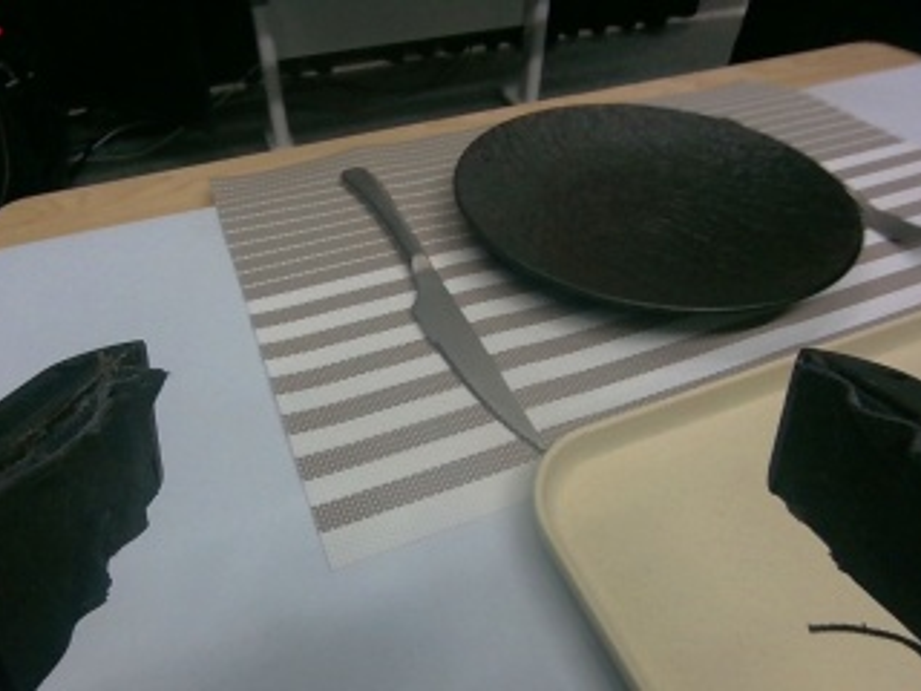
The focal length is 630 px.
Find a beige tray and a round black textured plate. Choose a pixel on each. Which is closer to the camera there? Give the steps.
Beige tray: pixel (703, 574), depth ~ 20.1 cm
Round black textured plate: pixel (646, 205), depth ~ 35.0 cm
Compare the depths: 20.1 < 35.0
Answer: beige tray
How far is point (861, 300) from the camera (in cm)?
30.3
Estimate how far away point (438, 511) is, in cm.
22.4
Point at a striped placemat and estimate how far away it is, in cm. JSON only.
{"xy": [413, 464], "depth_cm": 23.8}
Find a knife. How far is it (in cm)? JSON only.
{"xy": [450, 335], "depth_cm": 28.7}
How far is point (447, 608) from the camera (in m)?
0.199
